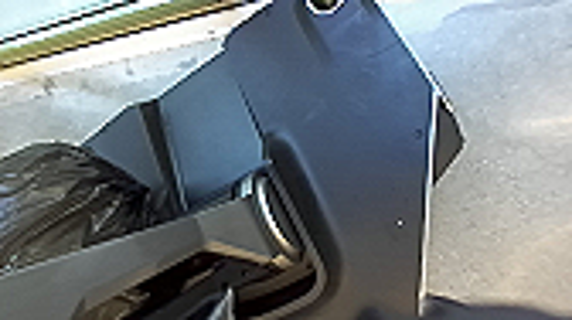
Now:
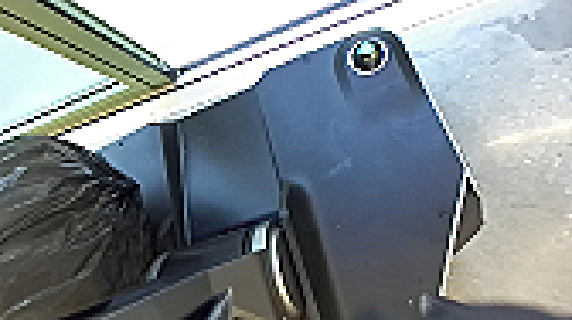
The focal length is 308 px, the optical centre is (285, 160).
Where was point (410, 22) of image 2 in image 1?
out of view
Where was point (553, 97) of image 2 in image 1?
out of view
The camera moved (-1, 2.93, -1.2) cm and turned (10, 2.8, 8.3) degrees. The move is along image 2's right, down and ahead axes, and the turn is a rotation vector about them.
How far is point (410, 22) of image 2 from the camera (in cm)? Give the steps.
Same point in image 1: out of view, so can't triangulate
Depth ≈ 70.0 cm
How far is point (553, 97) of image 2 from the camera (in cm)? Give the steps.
Same point in image 1: out of view, so can't triangulate
Depth ≈ 61.4 cm
